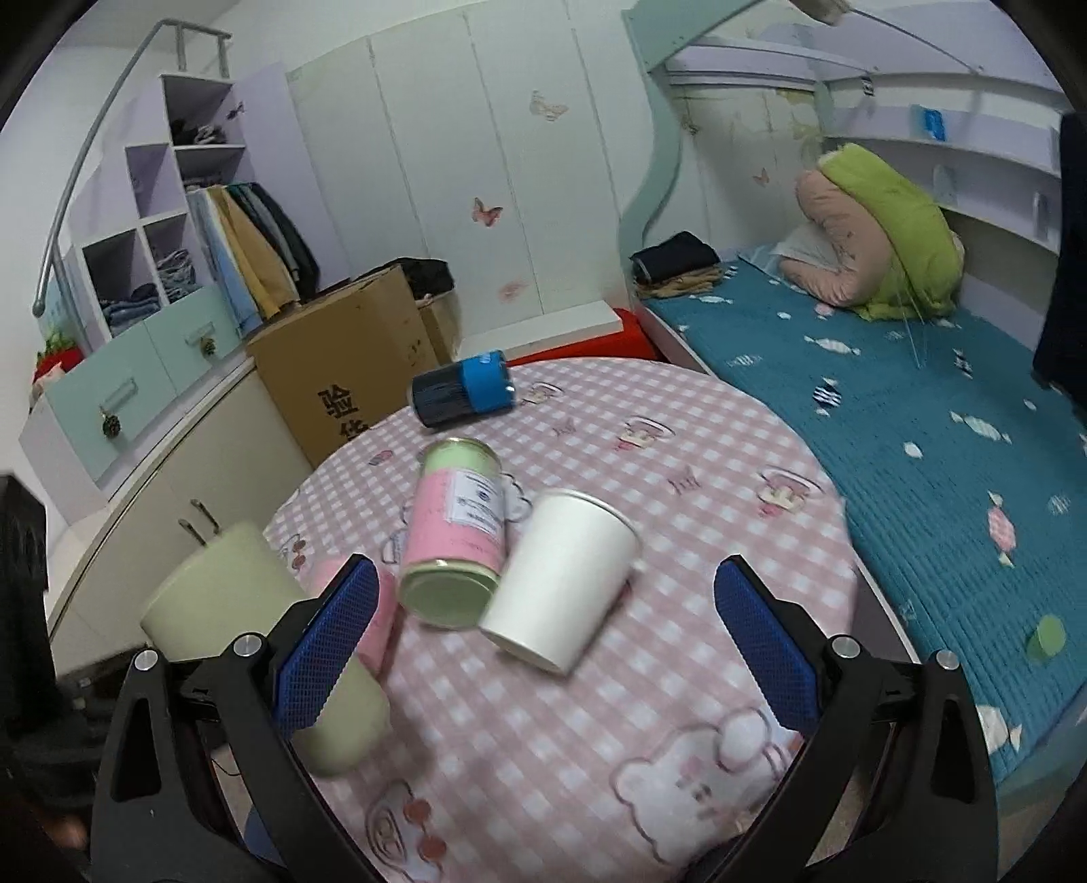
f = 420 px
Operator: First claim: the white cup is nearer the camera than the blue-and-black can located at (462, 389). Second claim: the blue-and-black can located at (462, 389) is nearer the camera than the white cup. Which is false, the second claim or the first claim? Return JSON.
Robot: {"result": "the second claim"}
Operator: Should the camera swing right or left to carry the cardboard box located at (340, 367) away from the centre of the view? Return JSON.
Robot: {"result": "right"}
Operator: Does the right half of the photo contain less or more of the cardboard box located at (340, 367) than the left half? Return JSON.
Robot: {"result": "less"}
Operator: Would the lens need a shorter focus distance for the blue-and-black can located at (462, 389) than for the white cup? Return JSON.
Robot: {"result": "no"}
